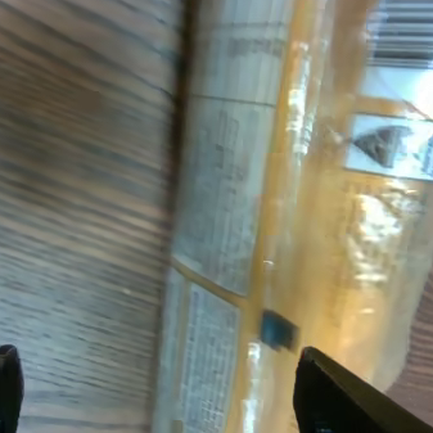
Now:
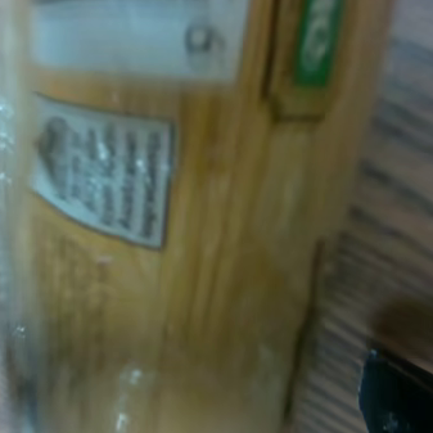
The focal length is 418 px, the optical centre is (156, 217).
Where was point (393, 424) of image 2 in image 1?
on the gripper
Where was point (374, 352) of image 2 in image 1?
on the gripper
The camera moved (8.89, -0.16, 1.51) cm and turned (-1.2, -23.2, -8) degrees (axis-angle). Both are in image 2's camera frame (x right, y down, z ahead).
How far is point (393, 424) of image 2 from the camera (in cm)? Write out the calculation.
In image 1: it moves with the camera, so can't triangulate
Estimated depth ≈ 8.2 cm
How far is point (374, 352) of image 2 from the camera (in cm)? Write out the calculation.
In image 1: it moves with the camera, so can't triangulate
Estimated depth ≈ 8.9 cm
